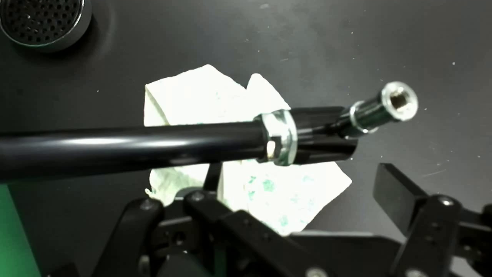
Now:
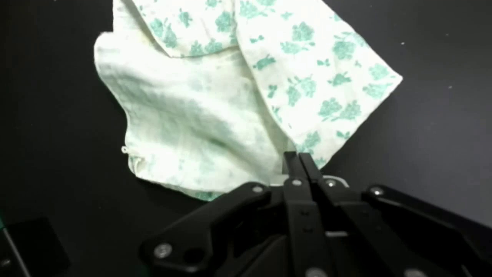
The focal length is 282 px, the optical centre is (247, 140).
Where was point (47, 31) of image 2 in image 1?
[91, 114]
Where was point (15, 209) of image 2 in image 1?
[49, 253]
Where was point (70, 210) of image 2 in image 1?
[94, 258]
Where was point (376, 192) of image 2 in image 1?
on the gripper
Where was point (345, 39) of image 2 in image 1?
hidden
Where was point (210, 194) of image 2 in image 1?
hidden
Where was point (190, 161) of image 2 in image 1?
hidden
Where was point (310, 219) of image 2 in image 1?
on the gripper
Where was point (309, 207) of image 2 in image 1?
on the gripper
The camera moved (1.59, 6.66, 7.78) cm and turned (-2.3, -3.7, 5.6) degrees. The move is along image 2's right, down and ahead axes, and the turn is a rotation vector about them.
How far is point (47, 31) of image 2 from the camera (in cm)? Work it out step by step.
In image 1: (91, 114)
Lens distortion: small
Corrected for the turn = (91, 114) rotated by (2.3, 3.7, -5.6) degrees = (111, 118)
Shift in y = 118 - 31 = 87 px
Pixels from centre = 118 - 140 = -22 px
Depth = (focal length × move down - pixels from centre × move ahead) / shift = (282 × 6.66 - (-22) × 7.78) / 87 = (1878.12 - (-171.16)) / 87 = 2049.28 / 87 = 23.6 cm
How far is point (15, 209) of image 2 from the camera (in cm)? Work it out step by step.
In image 1: (49, 253)
Lens distortion: small
Corrected for the turn = (49, 253) rotated by (2.3, 3.7, -5.6) degrees = (88, 253)
Shift in x = 88 - 15 = 73 px
Pixels from centre = 88 - 247 = -159 px
Depth = (focal length × move right - pixels from centre × move ahead) / shift = (282 × 1.59 - (-159) × 7.78) / 73 = (448.38 - (-1237.02)) / 73 = 1685.4 / 73 = 23.1 cm
